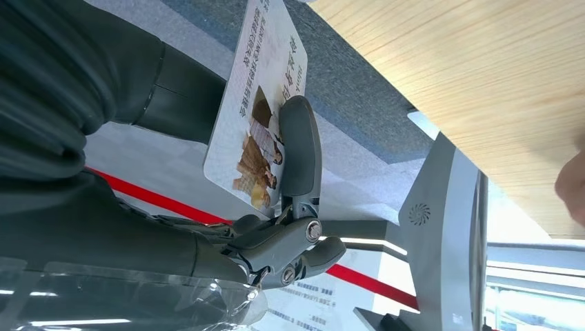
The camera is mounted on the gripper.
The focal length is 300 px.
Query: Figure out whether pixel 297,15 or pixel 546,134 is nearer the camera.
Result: pixel 546,134
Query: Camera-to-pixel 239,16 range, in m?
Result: 1.229 metres
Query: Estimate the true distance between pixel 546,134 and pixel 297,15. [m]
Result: 1.089 metres
